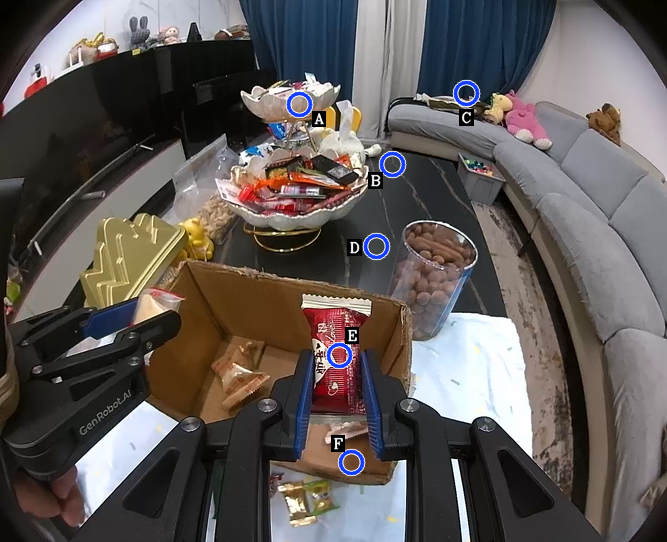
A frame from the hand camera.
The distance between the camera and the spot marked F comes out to 0.24 meters.
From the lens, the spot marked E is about 0.11 meters away.
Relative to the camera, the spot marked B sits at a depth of 0.75 meters.
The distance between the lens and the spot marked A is 0.36 meters.
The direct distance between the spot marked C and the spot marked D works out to 2.32 meters.
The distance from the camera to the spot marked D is 0.48 meters.
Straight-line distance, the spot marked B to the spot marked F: 0.80 meters.
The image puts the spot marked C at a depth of 1.63 meters.
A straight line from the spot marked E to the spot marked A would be 0.43 meters long.
